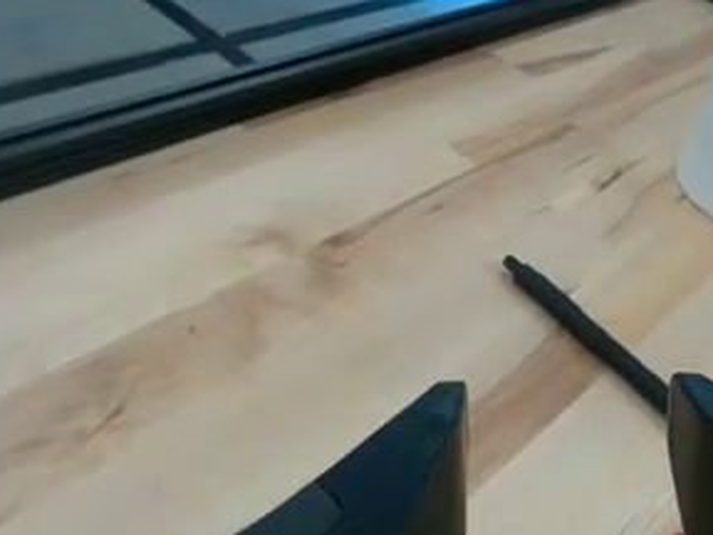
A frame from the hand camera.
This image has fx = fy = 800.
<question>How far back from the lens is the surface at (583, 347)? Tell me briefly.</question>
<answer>Somewhere near 33.9 centimetres.</answer>
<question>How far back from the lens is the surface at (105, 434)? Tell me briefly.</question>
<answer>Somewhere near 28.2 centimetres.</answer>
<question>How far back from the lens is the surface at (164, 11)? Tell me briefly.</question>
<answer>Somewhere near 246.7 centimetres.</answer>
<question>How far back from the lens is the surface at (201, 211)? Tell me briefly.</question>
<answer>Somewhere near 37.7 centimetres.</answer>
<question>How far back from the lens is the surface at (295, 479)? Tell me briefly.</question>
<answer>Somewhere near 27.6 centimetres.</answer>
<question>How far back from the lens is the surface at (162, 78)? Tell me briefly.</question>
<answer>Somewhere near 217.8 centimetres.</answer>
